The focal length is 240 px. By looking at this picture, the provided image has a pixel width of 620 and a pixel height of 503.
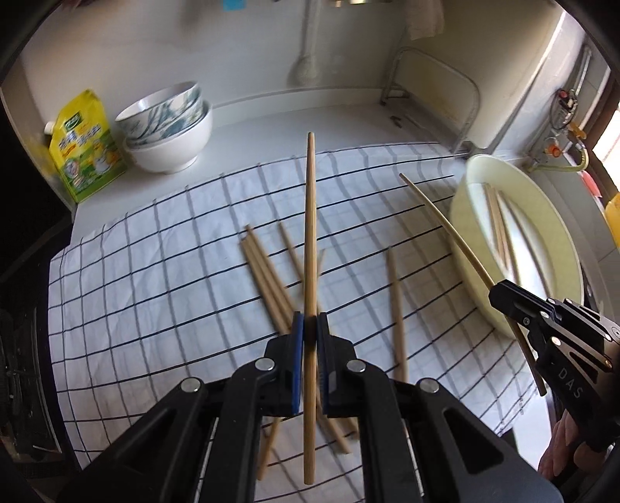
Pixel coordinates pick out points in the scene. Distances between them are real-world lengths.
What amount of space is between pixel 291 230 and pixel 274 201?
4.5 centimetres

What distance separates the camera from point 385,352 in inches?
8.21

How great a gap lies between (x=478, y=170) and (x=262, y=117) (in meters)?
0.381

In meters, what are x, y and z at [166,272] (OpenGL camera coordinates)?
(-0.155, -0.014, -0.225)

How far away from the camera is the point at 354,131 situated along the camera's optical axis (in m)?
0.372

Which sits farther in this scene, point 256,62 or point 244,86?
point 244,86

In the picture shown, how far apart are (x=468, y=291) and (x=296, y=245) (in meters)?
0.217

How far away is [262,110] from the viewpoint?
0.364 m

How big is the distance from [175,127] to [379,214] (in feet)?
0.896

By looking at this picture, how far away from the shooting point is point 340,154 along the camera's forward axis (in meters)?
0.291

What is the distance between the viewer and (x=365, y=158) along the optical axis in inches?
11.72

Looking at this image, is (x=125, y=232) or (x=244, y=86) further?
(x=244, y=86)

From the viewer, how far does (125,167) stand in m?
0.292

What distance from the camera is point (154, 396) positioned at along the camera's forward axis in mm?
165

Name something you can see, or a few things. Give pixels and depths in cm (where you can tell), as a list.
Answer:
- checked cloth [155, 271]: 22.4 cm
- yellow-green pouch [84, 147]
- wooden chopstick [310, 232]
- metal rack [433, 88]: 30.7 cm

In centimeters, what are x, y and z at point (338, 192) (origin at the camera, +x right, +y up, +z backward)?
(3.6, 8.5, -29.1)

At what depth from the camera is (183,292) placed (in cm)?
21.7

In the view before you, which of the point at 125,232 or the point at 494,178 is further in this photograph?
the point at 494,178
